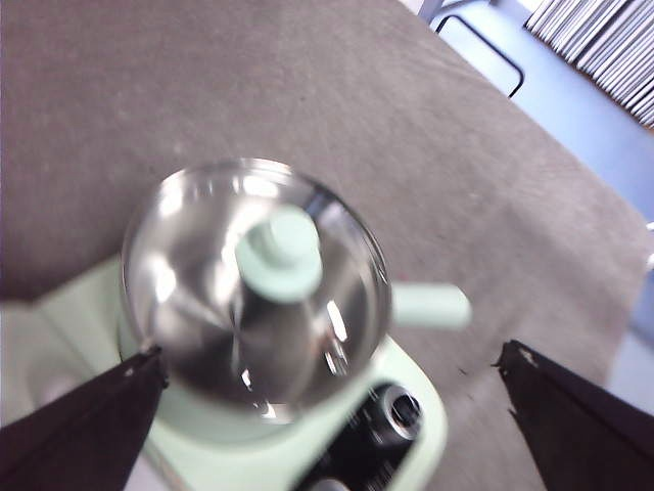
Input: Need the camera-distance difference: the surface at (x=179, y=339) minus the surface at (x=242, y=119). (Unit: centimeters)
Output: -28.9
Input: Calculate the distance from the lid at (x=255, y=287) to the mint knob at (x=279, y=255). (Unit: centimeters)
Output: 2.4
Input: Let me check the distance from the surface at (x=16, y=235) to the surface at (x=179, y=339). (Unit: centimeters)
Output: 22.2
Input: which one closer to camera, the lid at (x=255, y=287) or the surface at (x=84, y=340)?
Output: lid at (x=255, y=287)
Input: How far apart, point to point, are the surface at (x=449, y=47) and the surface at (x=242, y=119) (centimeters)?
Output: 45.6
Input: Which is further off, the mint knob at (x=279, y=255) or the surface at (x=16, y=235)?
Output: surface at (x=16, y=235)
